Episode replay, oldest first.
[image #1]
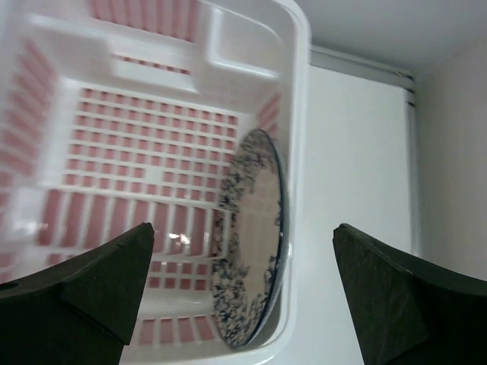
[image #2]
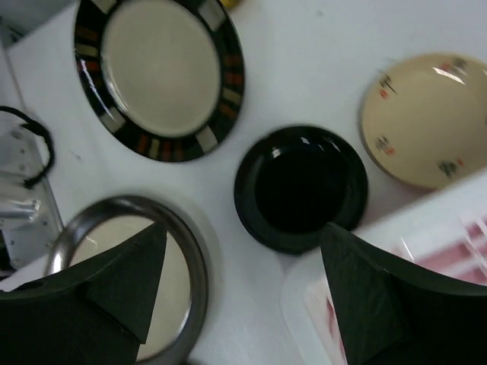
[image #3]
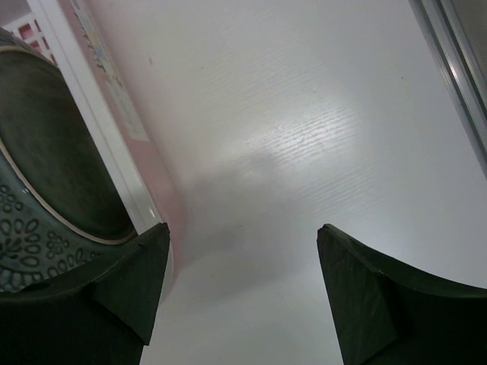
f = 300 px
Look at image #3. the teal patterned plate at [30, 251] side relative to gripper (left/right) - Left.
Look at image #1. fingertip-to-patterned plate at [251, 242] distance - 17 cm.
